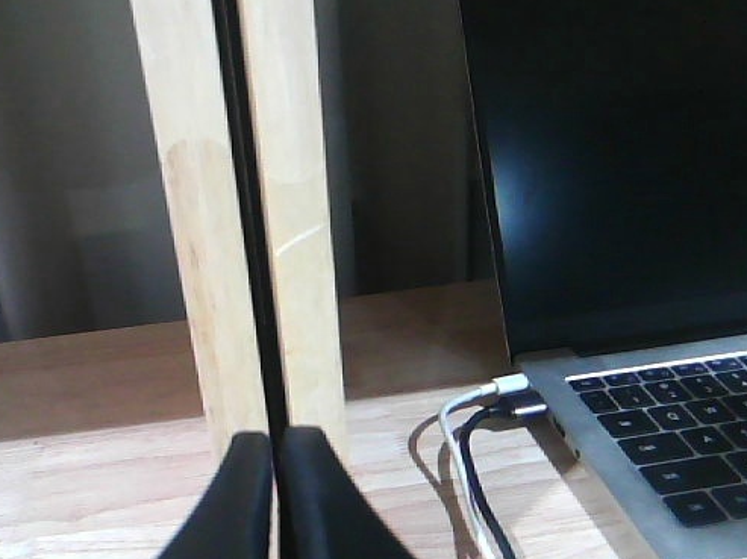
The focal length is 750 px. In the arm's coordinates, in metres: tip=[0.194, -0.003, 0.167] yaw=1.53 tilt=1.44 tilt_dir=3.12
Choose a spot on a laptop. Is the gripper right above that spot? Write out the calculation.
Laptop: pixel (625, 79)
Going straight down, the gripper lands: below the picture
Error right in the picture ≈ 0.196 m
Error up in the picture ≈ 0.337 m
Picture right, in the arm's axes = (cos(yaw), sin(yaw)) = (cos(1.53), sin(1.53)) = (0.041, 0.999)
Picture up, in the arm's axes = (-sin(yaw), cos(yaw)) = (-0.999, 0.041)
Move = error right · picture right + error up · picture up = 0.196 · (0.041, 0.999) + 0.337 · (-0.999, 0.041) = (-0.329, 0.210) m
Goal = tip + move = (0.194, -0.003) + (-0.329, 0.210) = (-0.135, 0.207) m
Length of the move = √((-0.329)² + 0.210²) = 0.390 m
Lined up (within 0.02 m)? 0.390 ≥ 0.02, so no
